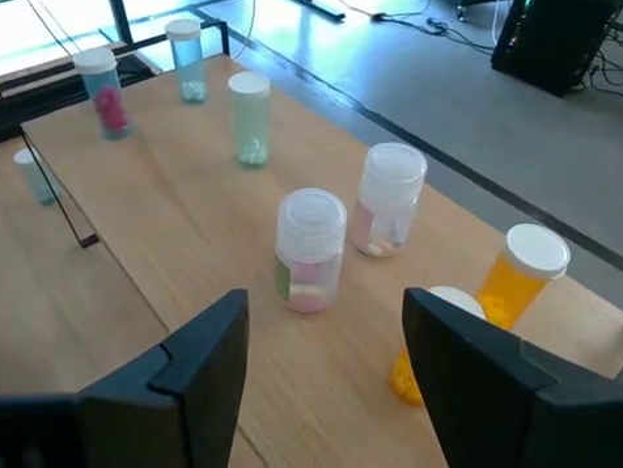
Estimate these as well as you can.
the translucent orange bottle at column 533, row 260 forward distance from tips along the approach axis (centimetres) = 6.6
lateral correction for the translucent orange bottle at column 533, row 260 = right
